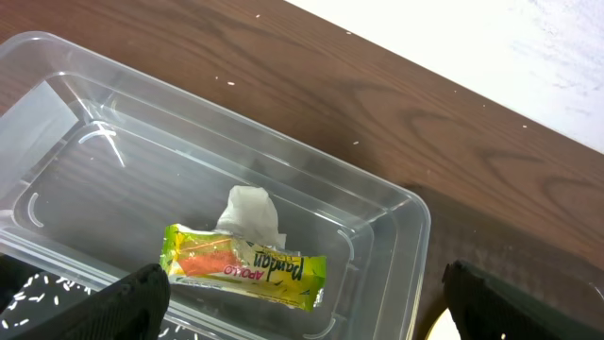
<question>The wrapper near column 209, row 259 closer than 3 in to the fingertips?</question>
<answer>No</answer>
